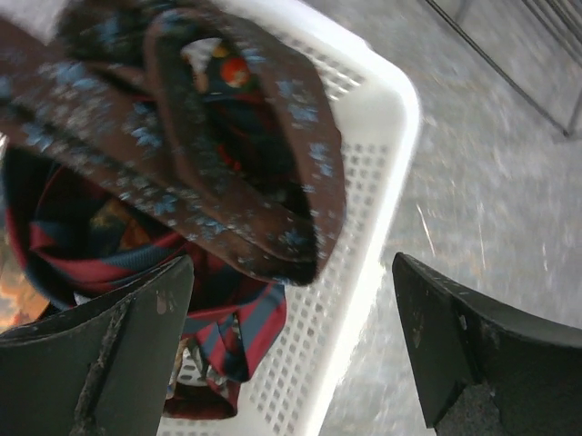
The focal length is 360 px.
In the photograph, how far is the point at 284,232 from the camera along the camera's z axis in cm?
22.5

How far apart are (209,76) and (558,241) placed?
21.21 inches

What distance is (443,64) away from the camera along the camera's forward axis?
39.6 centimetres

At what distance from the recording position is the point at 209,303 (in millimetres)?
239

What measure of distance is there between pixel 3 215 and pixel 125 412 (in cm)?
15.5

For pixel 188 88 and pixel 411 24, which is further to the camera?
pixel 411 24

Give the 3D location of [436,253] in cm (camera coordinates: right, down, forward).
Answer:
(16.8, 4.1, 42.8)

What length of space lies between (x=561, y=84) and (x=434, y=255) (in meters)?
0.30

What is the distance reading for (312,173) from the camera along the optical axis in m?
0.19

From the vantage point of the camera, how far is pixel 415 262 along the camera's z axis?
0.433 ft

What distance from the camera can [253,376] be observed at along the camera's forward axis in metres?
0.32

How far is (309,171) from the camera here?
18.6cm

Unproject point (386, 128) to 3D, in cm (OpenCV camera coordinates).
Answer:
(6.9, -7.0, 27.5)

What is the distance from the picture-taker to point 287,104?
0.583 ft

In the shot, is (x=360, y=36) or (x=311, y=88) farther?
(x=360, y=36)

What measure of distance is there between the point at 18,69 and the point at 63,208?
0.259ft

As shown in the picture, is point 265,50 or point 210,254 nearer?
point 265,50

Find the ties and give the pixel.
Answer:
[227, 182]
